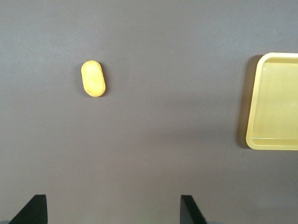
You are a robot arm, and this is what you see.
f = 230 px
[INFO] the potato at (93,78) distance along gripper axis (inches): 15.1
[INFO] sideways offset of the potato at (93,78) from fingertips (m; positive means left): 0.072
